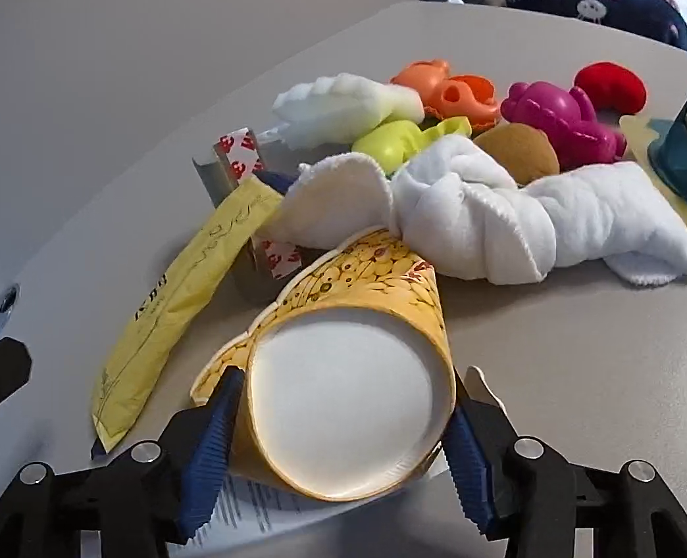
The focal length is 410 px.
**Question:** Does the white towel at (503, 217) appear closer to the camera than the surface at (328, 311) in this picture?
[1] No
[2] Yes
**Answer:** 1

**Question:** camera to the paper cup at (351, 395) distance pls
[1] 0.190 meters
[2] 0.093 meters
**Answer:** 2

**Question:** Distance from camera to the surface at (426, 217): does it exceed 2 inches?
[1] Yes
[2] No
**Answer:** 1

